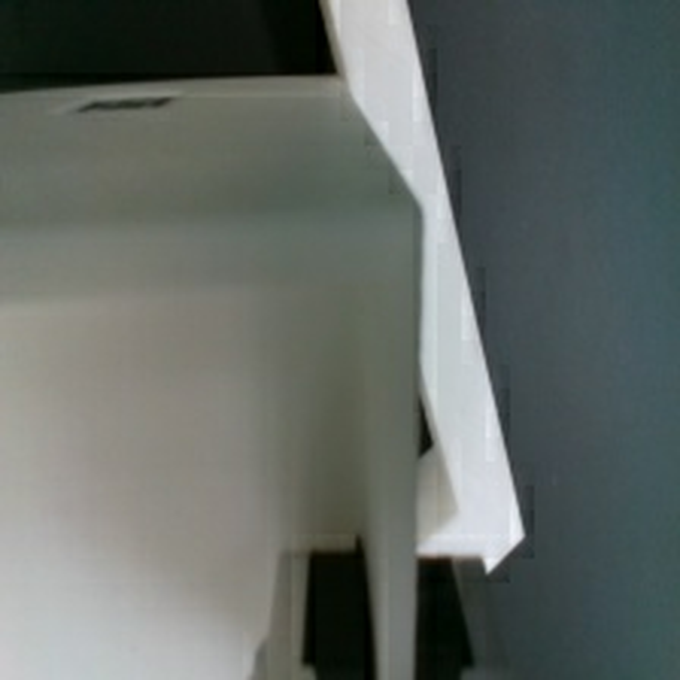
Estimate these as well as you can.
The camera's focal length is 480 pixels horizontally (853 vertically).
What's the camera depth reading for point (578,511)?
216 millimetres
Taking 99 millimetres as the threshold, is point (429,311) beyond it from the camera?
yes
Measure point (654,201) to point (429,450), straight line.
107 millimetres
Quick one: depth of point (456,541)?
176 millimetres
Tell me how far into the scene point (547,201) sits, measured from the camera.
187 millimetres
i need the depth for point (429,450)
190 millimetres
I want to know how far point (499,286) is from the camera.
190 millimetres
